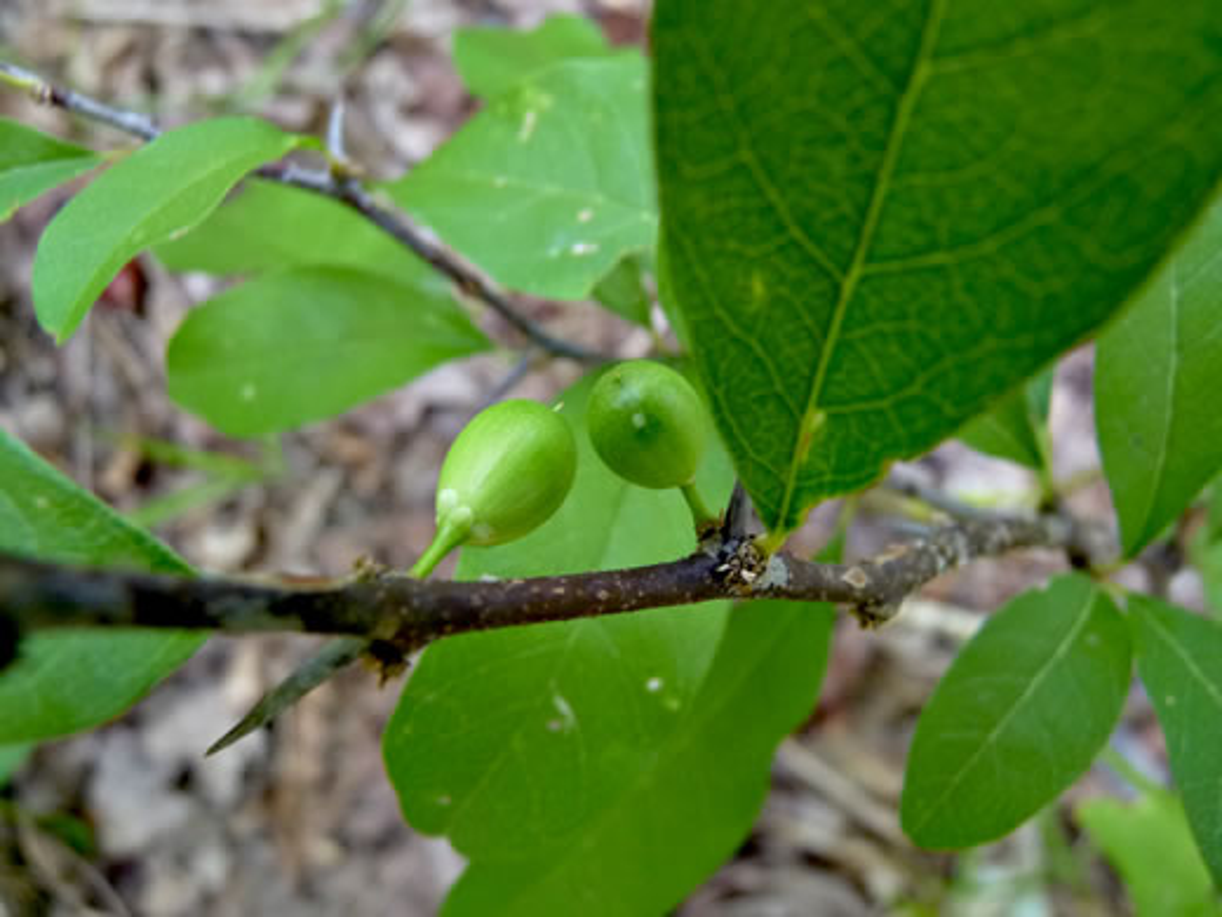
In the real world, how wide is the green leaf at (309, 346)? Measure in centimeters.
1.6 cm
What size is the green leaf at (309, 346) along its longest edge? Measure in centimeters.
3.2 cm
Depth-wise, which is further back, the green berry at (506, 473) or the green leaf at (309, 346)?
the green leaf
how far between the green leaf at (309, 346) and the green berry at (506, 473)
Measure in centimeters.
7.2 cm
